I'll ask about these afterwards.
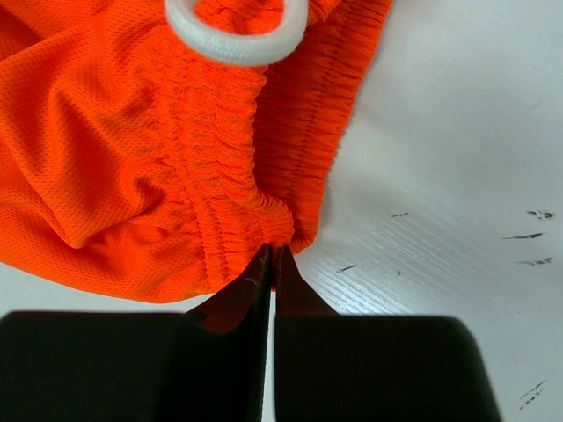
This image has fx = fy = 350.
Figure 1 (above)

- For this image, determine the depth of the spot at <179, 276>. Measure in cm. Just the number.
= 16.2
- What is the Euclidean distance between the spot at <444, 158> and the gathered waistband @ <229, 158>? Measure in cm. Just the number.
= 9.2
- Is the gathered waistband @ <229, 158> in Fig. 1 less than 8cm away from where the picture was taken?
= No.
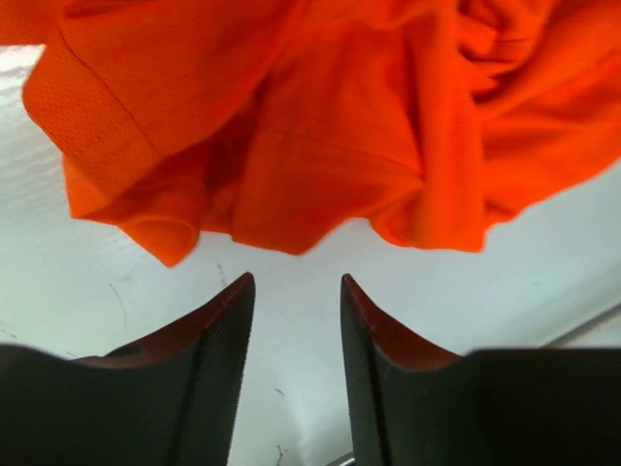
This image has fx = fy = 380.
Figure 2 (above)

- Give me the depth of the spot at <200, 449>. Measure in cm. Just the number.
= 7.9
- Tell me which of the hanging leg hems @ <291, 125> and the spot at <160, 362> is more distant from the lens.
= hanging leg hems @ <291, 125>
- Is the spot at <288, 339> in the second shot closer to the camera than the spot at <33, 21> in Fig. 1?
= No.
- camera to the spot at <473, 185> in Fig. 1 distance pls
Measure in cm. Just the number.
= 15.1
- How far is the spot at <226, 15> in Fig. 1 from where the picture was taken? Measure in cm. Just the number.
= 11.7
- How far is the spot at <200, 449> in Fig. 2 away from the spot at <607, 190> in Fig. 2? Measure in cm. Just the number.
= 34.5
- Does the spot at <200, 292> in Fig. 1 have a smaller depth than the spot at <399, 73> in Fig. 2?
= No.
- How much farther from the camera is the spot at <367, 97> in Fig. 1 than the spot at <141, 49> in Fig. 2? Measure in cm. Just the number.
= 4.2
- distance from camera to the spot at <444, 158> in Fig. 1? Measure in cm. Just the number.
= 14.9
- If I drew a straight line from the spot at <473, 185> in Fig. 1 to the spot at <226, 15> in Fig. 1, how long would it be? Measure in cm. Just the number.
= 12.2
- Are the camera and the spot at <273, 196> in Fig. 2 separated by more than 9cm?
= Yes.
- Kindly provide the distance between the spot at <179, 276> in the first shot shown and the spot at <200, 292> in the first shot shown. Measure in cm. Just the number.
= 1.2
